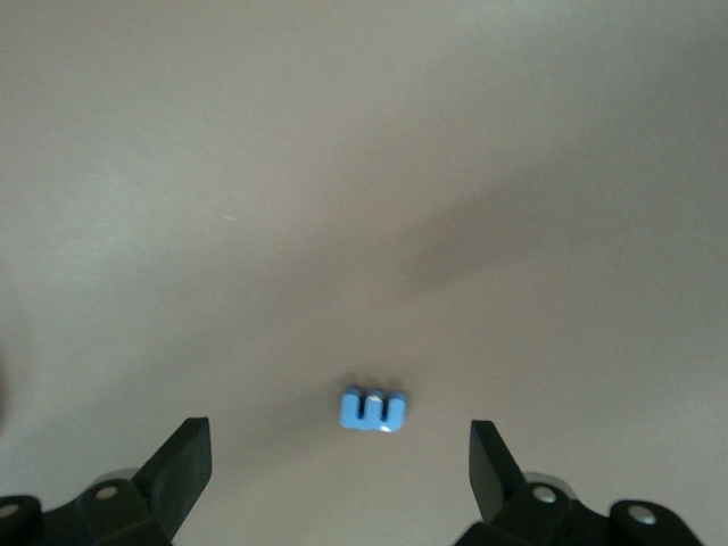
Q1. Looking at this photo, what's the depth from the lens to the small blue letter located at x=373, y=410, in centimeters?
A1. Roughly 25.9 cm.

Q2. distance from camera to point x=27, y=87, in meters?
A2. It's roughly 0.214 m from the lens.

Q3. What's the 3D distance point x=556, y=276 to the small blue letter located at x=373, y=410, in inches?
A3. Around 5.0 in, point to point.

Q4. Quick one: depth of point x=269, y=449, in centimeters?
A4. It's about 28.0 cm away.

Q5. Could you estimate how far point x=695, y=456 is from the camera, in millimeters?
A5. Roughly 274 mm.

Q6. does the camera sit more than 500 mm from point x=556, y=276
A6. no

